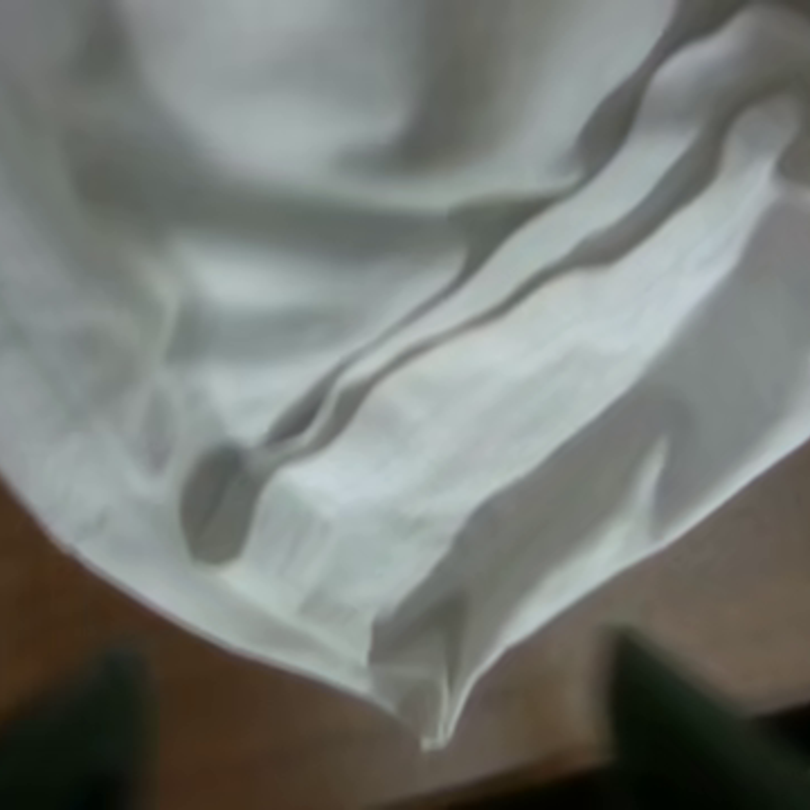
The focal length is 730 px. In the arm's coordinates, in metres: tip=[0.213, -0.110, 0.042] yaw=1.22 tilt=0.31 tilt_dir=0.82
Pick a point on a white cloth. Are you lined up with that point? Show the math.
White cloth: at (379, 289)
Where the gripper would land: (294, 438)
Error right in the picture ≈ 0.016 m
Error up in the picture ≈ 0.028 m
Picture right, in the arm's axes = (cos(yaw), sin(yaw)) = (cos(1.22), sin(1.22)) = (0.344, 0.939)
Picture up, in the arm's axes = (-sin(yaw), cos(yaw)) = (-0.939, 0.344)
Move = error right × picture right + error up × picture up = 0.016 × (0.344, 0.939) + 0.028 × (-0.939, 0.344) = (-0.021, 0.025) m
New position = tip + move = (0.213, -0.110) + (-0.021, 0.025) = (0.192, -0.085) m
Length of the move = √((-0.021)² + 0.025²) = 0.033 m
Lined up (within 0.02 m)? 0.033 ≥ 0.02, so no
